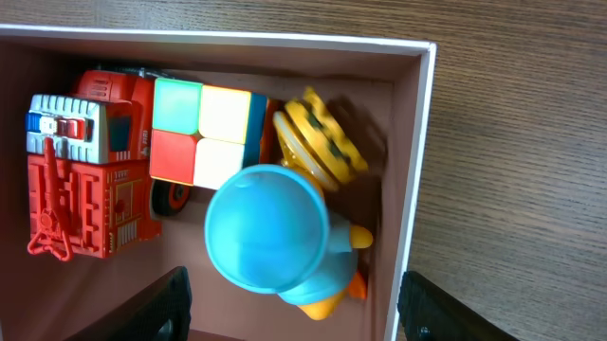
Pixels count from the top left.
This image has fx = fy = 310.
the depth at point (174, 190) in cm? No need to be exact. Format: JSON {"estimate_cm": 18}
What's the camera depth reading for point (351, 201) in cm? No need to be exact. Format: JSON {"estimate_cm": 19}
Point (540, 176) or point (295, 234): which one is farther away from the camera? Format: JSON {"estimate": "point (540, 176)"}
